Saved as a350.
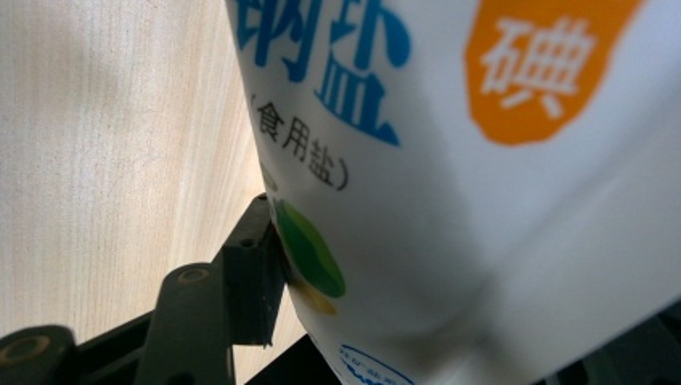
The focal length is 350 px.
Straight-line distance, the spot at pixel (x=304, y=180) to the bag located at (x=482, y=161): 1.2 in.
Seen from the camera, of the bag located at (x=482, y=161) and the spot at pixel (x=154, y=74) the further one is the spot at pixel (x=154, y=74).
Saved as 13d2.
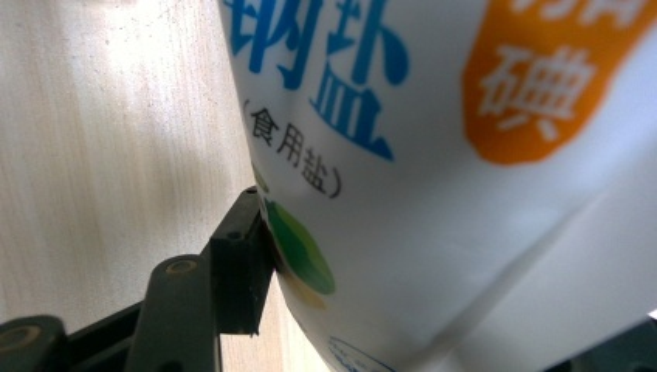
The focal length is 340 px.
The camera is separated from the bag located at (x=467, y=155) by 1.8 in.
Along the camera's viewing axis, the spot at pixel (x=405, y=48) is 1.6 in out.
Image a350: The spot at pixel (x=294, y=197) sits 2.7 in from the camera.
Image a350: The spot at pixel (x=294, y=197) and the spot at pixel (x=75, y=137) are 5.0 in apart.
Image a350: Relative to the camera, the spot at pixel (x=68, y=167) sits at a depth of 5.7 in.
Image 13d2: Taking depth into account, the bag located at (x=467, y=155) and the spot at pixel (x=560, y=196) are 0.5 in apart.
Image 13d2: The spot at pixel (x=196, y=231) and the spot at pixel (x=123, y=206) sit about 1.3 in from each other.
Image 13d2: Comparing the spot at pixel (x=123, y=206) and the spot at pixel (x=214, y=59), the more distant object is the spot at pixel (x=214, y=59).
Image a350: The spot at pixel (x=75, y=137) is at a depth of 5.6 in.
